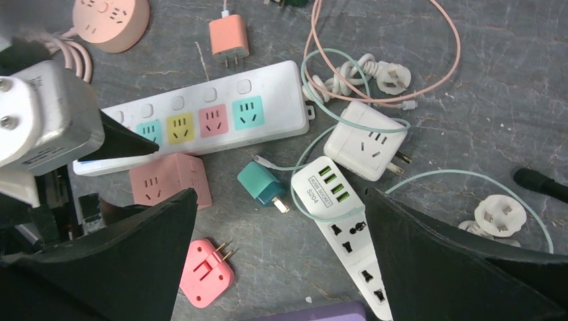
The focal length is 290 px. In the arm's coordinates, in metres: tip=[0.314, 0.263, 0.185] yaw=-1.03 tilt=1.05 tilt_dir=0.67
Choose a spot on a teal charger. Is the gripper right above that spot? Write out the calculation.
Teal charger: at (263, 184)
Where the gripper would land: (312, 199)
Gap right in the picture ≈ -0.048 m
Gap up in the picture ≈ 0.015 m
Picture right, in the arm's axes = (cos(yaw), sin(yaw)) = (cos(-1.03), sin(-1.03)) = (0.515, -0.857)
Picture up, in the arm's axes = (-sin(yaw), cos(yaw)) = (0.857, 0.515)
Move = gap right · picture right + gap up · picture up = -0.048 · (0.515, -0.857) + 0.015 · (0.857, 0.515) = (-0.012, 0.049) m
Target = tip + move = (0.314, 0.263) + (-0.012, 0.049) = (0.302, 0.312) m
Length of the move = √((-0.012)² + 0.049²) = 0.050 m
Lined up (within 0.02 m)? 0.050 ≥ 0.02, so no
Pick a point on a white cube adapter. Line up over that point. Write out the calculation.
White cube adapter: at (368, 140)
Where the gripper would land: (312, 199)
Gap right in the picture ≈ 0.053 m
Gap up in the picture ≈ 0.051 m
Picture right, in the arm's axes = (cos(yaw), sin(yaw)) = (cos(-1.03), sin(-1.03)) = (0.515, -0.857)
Picture up, in the arm's axes = (-sin(yaw), cos(yaw)) = (0.857, 0.515)
Move = gap right · picture right + gap up · picture up = 0.053 · (0.515, -0.857) + 0.051 · (0.857, 0.515) = (0.071, -0.019) m
Target = tip + move = (0.314, 0.263) + (0.071, -0.019) = (0.385, 0.244) m
Length of the move = √(0.071² + (-0.019)²) = 0.073 m
Lined up already (within 0.02 m)? 0.073 ≥ 0.02, so no
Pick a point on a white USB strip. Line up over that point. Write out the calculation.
White USB strip: at (338, 214)
Where the gripper would land: (312, 199)
Gap right in the picture ≈ 0.025 m
Gap up in the picture ≈ -0.015 m
Picture right, in the arm's axes = (cos(yaw), sin(yaw)) = (cos(-1.03), sin(-1.03)) = (0.515, -0.857)
Picture up, in the arm's axes = (-sin(yaw), cos(yaw)) = (0.857, 0.515)
Move = gap right · picture right + gap up · picture up = 0.025 · (0.515, -0.857) + (-0.015) · (0.857, 0.515) = (0.000, -0.029) m
Target = tip + move = (0.314, 0.263) + (0.000, -0.029) = (0.314, 0.234) m
Length of the move = √(0.000² + (-0.029)²) = 0.029 m
Lined up already (within 0.02 m)? 0.029 ≥ 0.02, so no
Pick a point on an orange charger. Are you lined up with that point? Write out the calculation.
Orange charger: at (228, 37)
Where the gripper would land: (312, 199)
Gap right in the picture ≈ -0.095 m
Gap up in the picture ≈ 0.189 m
Picture right, in the arm's axes = (cos(yaw), sin(yaw)) = (cos(-1.03), sin(-1.03)) = (0.515, -0.857)
Picture up, in the arm's axes = (-sin(yaw), cos(yaw)) = (0.857, 0.515)
Move = gap right · picture right + gap up · picture up = -0.095 · (0.515, -0.857) + 0.189 · (0.857, 0.515) = (0.113, 0.179) m
Target = tip + move = (0.314, 0.263) + (0.113, 0.179) = (0.427, 0.442) m
Length of the move = √(0.113² + 0.179²) = 0.212 m
Lined up (within 0.02 m)? 0.212 ≥ 0.02, so no
